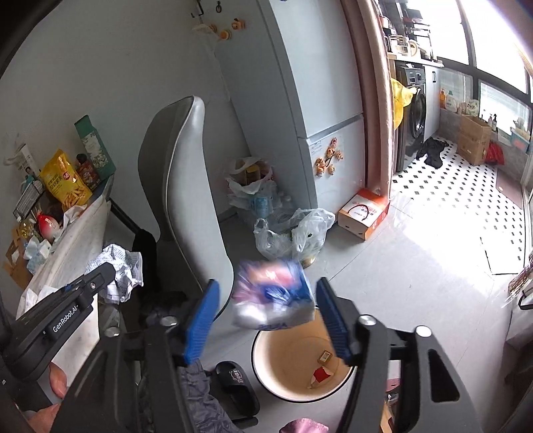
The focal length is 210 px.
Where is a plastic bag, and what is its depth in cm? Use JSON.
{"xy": [298, 238], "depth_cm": 89.8}
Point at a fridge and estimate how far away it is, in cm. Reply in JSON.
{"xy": [289, 68], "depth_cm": 53.9}
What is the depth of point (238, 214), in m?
1.371
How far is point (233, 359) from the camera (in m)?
0.773
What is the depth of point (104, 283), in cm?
13.3
